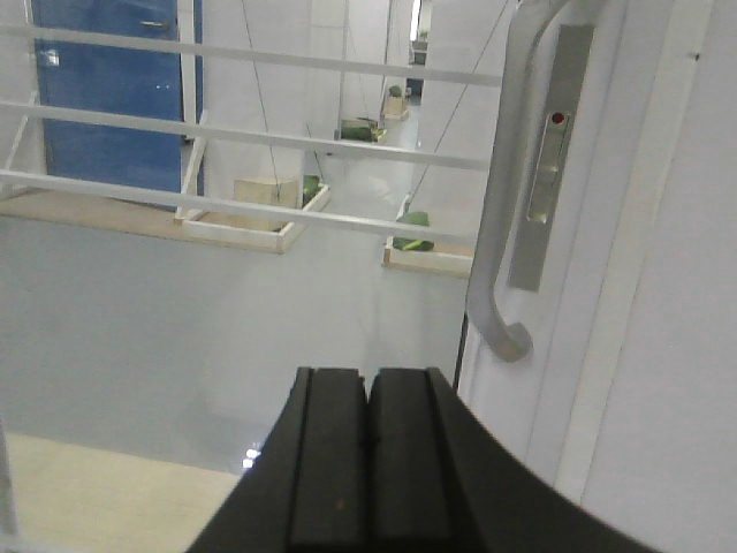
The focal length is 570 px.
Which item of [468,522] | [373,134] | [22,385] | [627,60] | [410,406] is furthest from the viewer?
[22,385]

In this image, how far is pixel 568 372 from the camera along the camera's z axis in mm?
528

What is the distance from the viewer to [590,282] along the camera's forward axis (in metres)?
0.495

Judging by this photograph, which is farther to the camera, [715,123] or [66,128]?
[66,128]

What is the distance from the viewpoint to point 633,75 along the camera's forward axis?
0.438 m

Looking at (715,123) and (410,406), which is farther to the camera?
(715,123)

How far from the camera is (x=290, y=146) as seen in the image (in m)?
0.502

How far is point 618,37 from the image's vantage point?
43.2 cm

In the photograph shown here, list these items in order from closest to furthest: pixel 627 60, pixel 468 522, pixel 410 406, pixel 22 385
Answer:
1. pixel 468 522
2. pixel 410 406
3. pixel 627 60
4. pixel 22 385

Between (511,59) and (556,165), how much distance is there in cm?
10.4

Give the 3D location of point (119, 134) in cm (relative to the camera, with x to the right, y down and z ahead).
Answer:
(-23.0, -11.4, 52.9)

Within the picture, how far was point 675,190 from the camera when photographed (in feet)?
1.536

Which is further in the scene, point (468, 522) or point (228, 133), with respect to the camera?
point (228, 133)

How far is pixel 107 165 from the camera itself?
543 millimetres

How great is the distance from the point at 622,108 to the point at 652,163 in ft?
0.171

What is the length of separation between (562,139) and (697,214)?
0.129 meters

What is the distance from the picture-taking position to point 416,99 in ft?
1.679

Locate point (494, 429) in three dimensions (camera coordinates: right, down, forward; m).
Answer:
(0.123, 0.168, 0.562)

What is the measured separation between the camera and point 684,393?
526mm

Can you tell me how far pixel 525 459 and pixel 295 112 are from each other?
398 millimetres

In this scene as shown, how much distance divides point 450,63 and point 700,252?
0.267 meters

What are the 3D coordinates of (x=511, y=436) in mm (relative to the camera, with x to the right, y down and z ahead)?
(139, 174, 559)

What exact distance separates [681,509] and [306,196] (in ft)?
1.559
